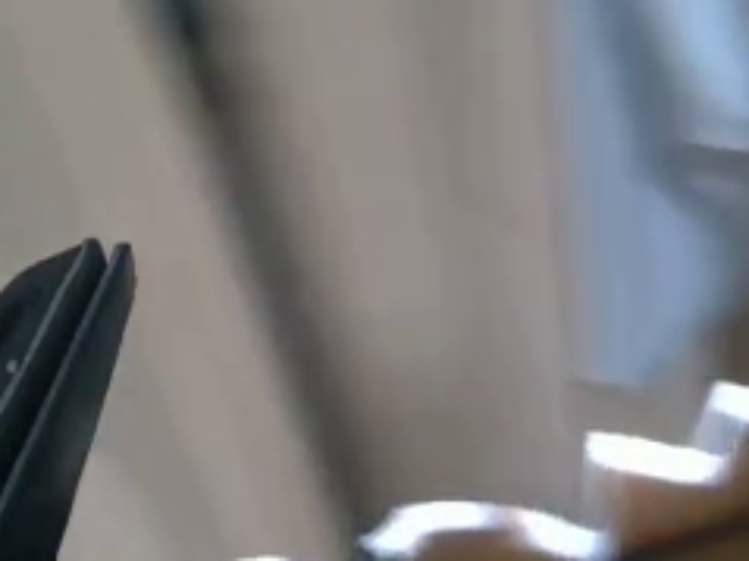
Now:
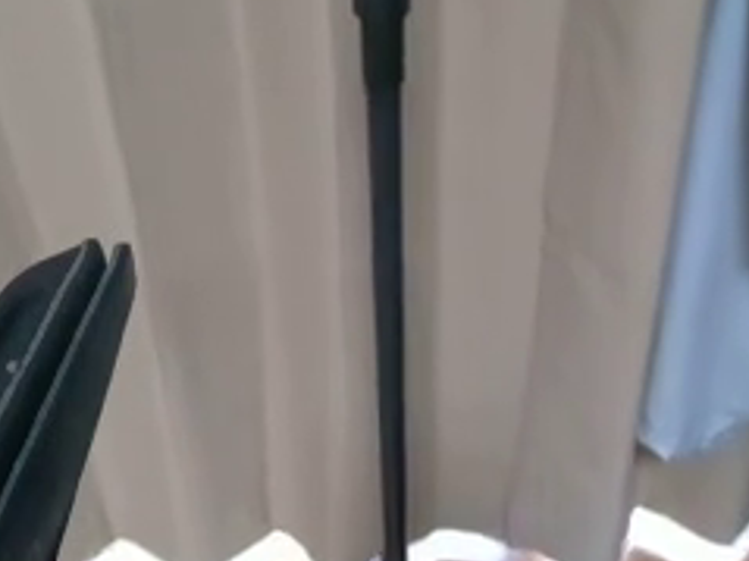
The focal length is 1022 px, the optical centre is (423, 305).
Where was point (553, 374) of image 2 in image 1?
[482, 334]
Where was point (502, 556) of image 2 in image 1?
[484, 515]
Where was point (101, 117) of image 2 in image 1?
out of view
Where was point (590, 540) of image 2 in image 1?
[560, 481]
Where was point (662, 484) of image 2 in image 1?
[614, 404]
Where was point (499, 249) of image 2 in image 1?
[393, 223]
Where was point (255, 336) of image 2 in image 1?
[163, 381]
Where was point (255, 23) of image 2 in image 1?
[56, 66]
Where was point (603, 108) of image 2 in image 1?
[460, 58]
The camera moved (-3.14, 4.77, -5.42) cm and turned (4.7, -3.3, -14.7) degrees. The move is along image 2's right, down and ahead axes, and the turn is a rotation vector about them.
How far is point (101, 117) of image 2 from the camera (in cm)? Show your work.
Same point in image 1: out of view, so can't triangulate
Depth by eye ≈ 66.9 cm
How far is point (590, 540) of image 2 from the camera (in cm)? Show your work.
Same point in image 1: (560, 481)
Lens distortion: small
With the camera's turn undone = (560, 481) rotated by (-4.7, 3.3, 14.7) degrees = (561, 607)
Disparity in y = 607 − 540 = 67 px
Pixels from centre = 607 − 305 = 302 px
Depth = (focal length × move down − pixels from centre × move ahead) / disparity = (1022 × 4.77 − 302 × (-5.42)) / 67 = (4874.94 − (-1636.84)) / 67 = 6511.78 / 67 = 97.2 cm
